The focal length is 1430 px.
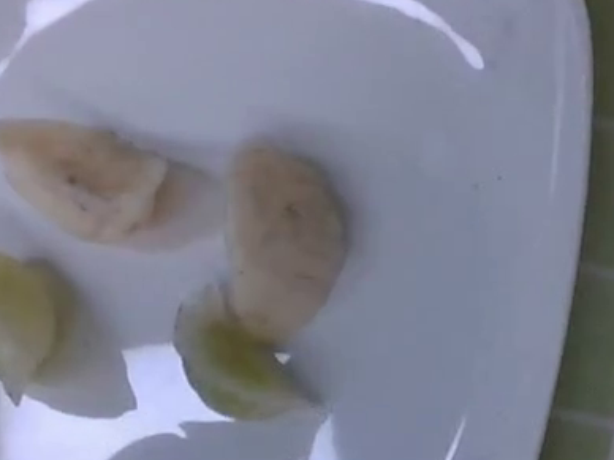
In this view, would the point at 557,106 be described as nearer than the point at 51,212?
Yes

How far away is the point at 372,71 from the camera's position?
0.412 m

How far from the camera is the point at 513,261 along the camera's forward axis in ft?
1.247

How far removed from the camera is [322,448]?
1.299 feet

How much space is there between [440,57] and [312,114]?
0.136ft

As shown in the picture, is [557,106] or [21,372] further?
[21,372]

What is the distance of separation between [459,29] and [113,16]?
115 millimetres

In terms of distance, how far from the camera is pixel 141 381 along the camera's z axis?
0.427 meters

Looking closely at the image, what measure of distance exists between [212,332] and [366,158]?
65 millimetres

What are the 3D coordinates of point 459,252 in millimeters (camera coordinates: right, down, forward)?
(41, 6, 390)

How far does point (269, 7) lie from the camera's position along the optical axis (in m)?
0.431

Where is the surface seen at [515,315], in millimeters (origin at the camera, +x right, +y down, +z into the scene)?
(54, 22, 375)

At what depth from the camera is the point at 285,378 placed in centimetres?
40.4

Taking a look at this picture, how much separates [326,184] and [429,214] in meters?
0.033

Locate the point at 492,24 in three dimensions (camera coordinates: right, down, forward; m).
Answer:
(0.050, -0.056, 0.392)

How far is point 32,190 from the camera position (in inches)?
16.98

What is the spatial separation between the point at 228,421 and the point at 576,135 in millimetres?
129

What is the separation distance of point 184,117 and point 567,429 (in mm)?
150

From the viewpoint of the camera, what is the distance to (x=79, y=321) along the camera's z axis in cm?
44.0

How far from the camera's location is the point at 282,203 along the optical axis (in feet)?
1.327
